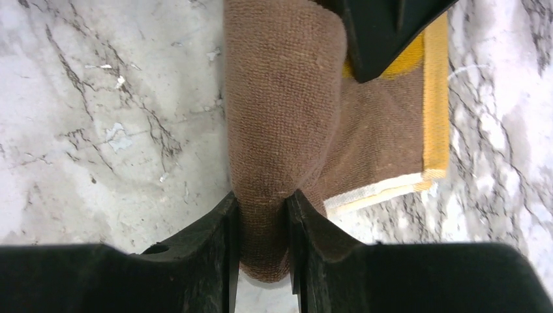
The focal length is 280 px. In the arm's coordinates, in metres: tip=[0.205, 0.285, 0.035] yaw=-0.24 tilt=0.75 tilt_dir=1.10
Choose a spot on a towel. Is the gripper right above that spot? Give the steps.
Towel: at (373, 164)
Going straight down, the gripper lands at: (265, 193)
Error right in the picture ≈ 0.066 m
Error up in the picture ≈ 0.012 m
Picture right, in the arm's axes = (cos(yaw), sin(yaw)) = (cos(-0.24), sin(-0.24)) = (0.971, -0.238)
Picture up, in the arm's axes = (-sin(yaw), cos(yaw)) = (0.238, 0.971)
Move = error right * picture right + error up * picture up = 0.066 * (0.971, -0.238) + 0.012 * (0.238, 0.971) = (0.067, -0.004) m
New position = tip + move = (0.205, 0.285) + (0.067, -0.004) = (0.272, 0.281) m
Length of the move = sqrt(0.067^2 + (-0.004)^2) = 0.067 m
Lined up (within 0.02 m)? 0.067 >= 0.02, so no
